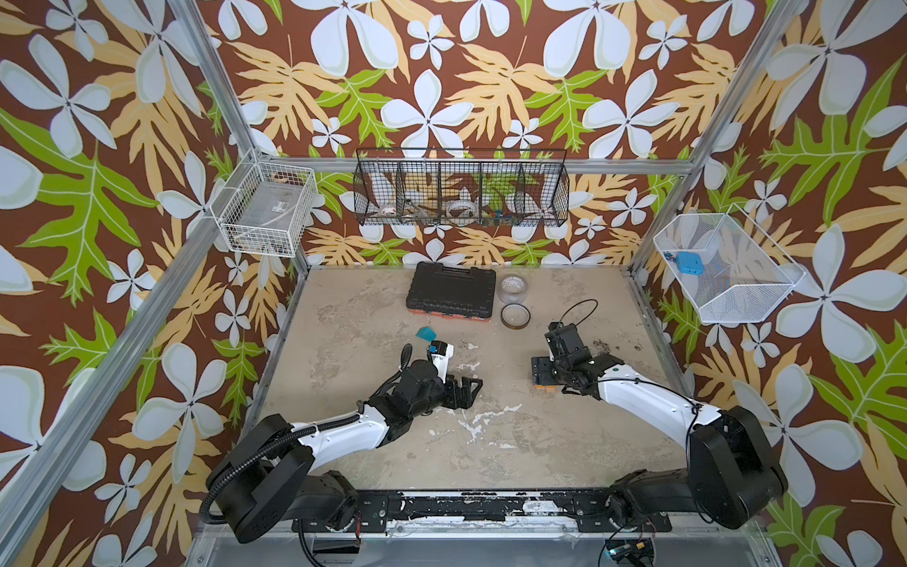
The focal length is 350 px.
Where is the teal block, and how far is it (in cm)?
(425, 333), 103.1 cm
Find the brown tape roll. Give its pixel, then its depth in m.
(514, 316), 1.093 m
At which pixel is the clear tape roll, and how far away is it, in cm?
(513, 288), 116.4 cm
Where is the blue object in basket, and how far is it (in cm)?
(688, 262), 87.3 cm
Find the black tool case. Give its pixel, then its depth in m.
(465, 294), 1.087 m
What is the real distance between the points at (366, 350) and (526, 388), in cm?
47.4
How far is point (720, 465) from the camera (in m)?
0.424
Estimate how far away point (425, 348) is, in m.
0.756
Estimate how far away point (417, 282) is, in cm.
113.3
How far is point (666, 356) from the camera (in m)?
1.045
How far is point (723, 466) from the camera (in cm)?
42.4
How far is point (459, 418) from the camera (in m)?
0.890
